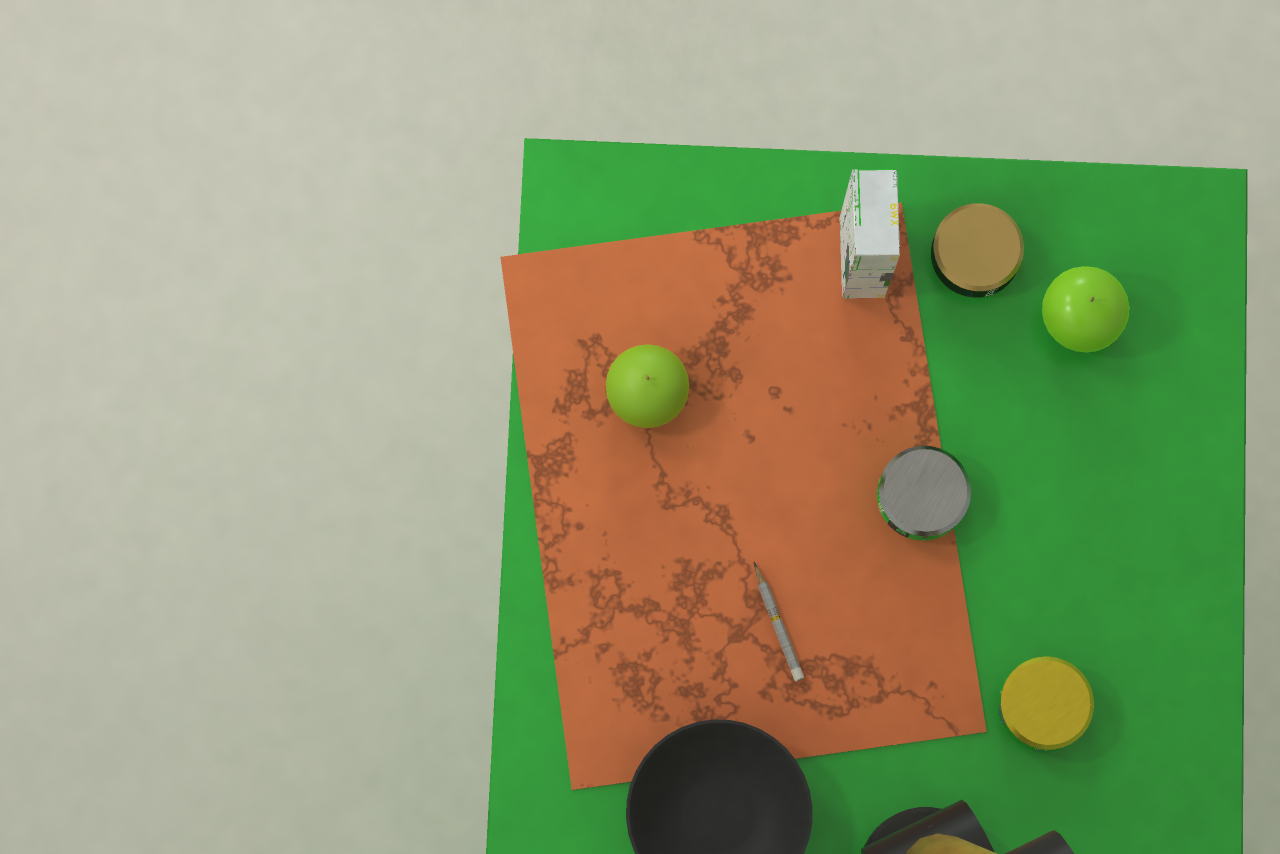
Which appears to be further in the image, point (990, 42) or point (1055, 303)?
point (990, 42)

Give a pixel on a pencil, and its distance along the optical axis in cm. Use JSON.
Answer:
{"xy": [779, 626], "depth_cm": 267.7}

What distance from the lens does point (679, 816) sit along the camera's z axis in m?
2.65

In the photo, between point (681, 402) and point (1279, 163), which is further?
point (1279, 163)

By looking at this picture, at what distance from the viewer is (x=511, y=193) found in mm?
3581

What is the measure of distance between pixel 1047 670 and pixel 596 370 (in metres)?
0.50

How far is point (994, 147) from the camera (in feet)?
11.78

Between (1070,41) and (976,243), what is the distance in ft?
3.20

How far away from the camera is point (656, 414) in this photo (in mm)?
2663

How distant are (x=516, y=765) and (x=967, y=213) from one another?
66.6cm

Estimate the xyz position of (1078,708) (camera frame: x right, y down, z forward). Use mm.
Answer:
(399, 256, 2639)

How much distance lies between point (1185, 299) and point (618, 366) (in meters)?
0.55

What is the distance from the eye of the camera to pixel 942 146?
3591mm

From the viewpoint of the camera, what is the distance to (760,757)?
2645mm

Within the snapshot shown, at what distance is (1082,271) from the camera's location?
8.810ft

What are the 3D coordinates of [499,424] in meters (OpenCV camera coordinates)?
(-0.171, -0.003, 3.528)

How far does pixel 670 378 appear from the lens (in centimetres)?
266.0

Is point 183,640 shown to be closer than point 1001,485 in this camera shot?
No
